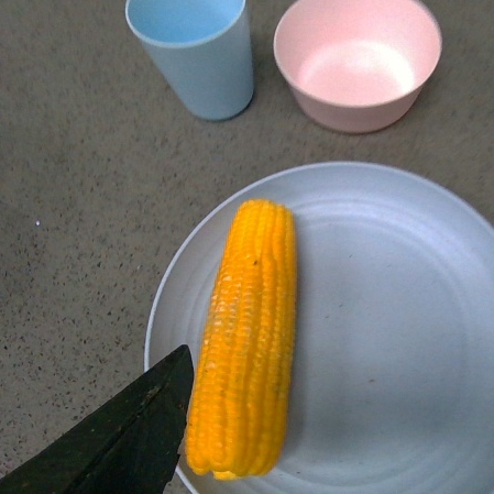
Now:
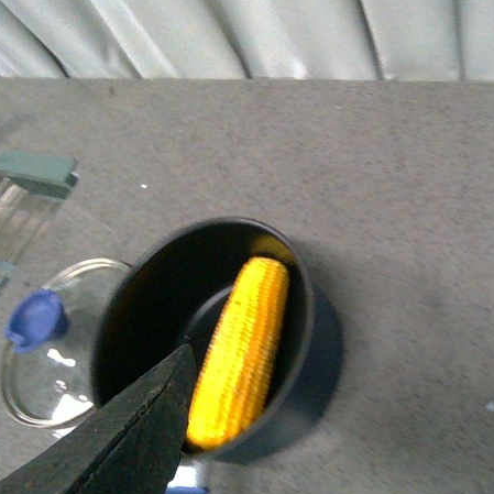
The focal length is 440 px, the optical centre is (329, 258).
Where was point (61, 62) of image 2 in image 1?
out of view
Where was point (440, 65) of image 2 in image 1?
out of view
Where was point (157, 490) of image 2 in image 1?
on the gripper
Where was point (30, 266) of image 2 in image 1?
out of view
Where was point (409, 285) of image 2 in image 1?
[35, 146]
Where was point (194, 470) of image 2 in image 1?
out of view
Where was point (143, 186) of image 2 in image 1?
out of view
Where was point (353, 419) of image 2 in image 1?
out of view
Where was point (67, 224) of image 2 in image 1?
out of view
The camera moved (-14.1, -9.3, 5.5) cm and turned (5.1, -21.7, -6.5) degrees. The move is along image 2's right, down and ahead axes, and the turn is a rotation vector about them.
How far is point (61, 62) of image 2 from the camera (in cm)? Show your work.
In image 1: out of view, so can't triangulate
Depth ≈ 67.7 cm
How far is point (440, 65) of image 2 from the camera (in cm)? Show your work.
In image 1: out of view, so can't triangulate
Depth ≈ 43.5 cm
